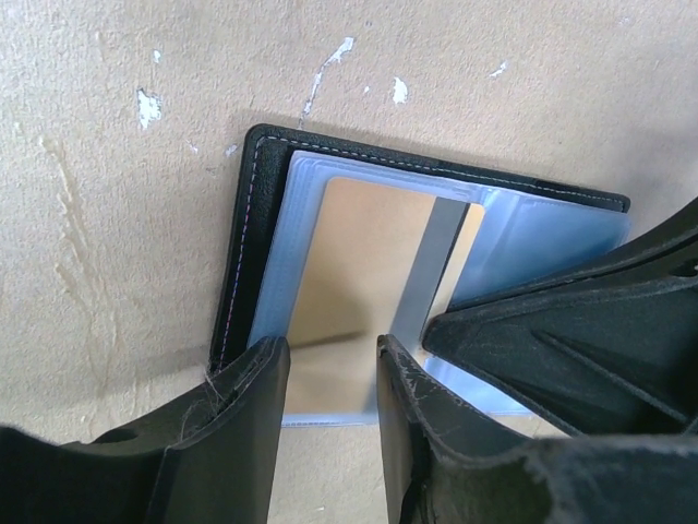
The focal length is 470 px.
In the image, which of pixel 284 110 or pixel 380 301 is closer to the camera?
pixel 284 110

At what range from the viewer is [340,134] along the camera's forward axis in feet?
0.46

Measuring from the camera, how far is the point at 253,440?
98 mm

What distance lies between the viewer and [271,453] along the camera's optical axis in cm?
11.9

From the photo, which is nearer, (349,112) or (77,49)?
(77,49)

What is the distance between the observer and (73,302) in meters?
0.13

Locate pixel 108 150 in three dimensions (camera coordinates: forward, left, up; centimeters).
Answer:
(11.7, 6.0, 2.8)

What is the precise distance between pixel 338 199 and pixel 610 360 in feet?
0.33

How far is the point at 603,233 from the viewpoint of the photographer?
0.599 ft

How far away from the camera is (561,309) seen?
0.15m

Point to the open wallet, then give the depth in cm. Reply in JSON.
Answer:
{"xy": [539, 235], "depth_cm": 17.2}

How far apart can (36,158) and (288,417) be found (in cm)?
10.9

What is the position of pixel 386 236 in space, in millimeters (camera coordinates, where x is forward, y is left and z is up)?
(148, -12, 8)

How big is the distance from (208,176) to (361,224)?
4.6 cm

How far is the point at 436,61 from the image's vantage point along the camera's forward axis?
0.14 meters

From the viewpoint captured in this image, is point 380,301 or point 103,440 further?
point 380,301

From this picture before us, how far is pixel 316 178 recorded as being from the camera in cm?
13.3

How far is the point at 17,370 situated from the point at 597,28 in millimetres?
212
